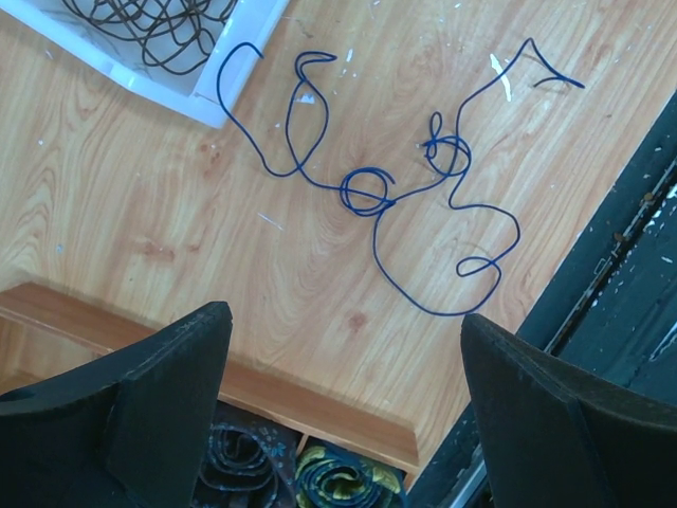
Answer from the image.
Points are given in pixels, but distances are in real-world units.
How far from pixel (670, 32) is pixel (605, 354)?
9.3 inches
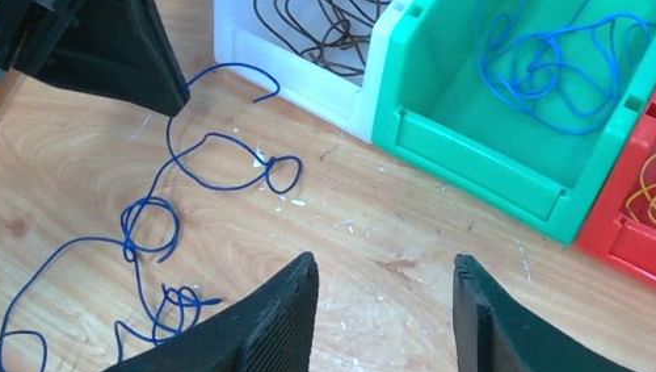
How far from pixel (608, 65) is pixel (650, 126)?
4.3 inches
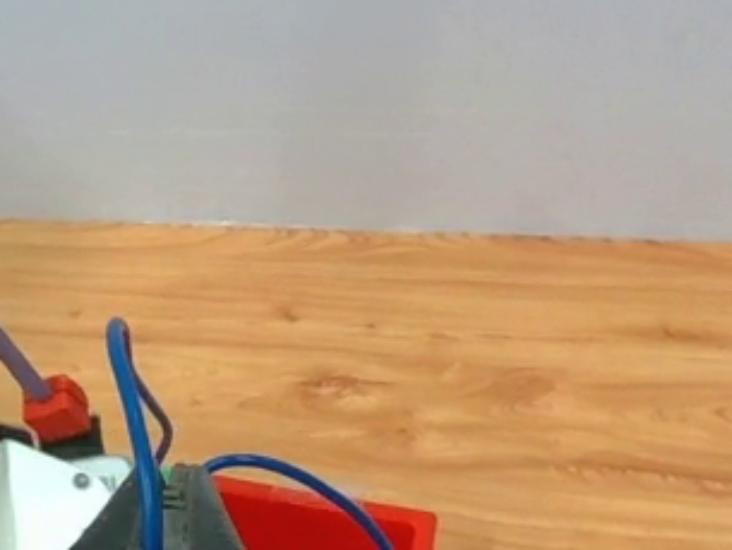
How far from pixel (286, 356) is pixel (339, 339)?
1.5 inches
